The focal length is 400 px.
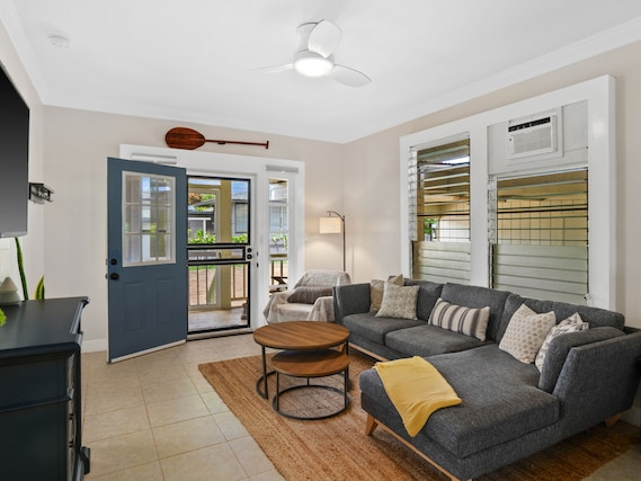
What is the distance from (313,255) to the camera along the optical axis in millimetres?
5686

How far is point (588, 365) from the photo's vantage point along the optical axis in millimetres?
2189

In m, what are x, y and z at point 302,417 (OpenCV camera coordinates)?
(-0.12, 1.24, 2.83)

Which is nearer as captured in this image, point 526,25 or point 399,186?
point 526,25

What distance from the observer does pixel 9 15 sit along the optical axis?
2.65 m

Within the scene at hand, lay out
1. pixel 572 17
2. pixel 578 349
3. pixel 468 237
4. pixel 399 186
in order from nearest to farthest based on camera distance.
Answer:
pixel 578 349, pixel 572 17, pixel 468 237, pixel 399 186

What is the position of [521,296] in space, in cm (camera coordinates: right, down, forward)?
(161, 45, 318)

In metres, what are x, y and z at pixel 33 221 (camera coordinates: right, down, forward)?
(-2.55, -0.17, 3.68)

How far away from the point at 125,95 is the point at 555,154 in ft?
13.4

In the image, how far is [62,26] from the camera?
2859 millimetres

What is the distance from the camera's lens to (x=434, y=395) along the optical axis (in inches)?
82.4

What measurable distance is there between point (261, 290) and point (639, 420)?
156 inches

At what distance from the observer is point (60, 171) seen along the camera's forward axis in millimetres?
4246

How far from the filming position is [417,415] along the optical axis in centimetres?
204

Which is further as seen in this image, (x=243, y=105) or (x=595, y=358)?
(x=243, y=105)

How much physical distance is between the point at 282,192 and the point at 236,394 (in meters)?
3.02

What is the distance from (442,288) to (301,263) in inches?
86.6

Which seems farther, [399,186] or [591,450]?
[399,186]

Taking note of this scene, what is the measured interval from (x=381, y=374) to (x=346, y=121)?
3564mm

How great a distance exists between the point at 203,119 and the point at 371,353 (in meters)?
3.33

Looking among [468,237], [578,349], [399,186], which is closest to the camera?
[578,349]

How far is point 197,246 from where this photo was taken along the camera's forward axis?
5.27 metres

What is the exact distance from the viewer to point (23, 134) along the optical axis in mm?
2103
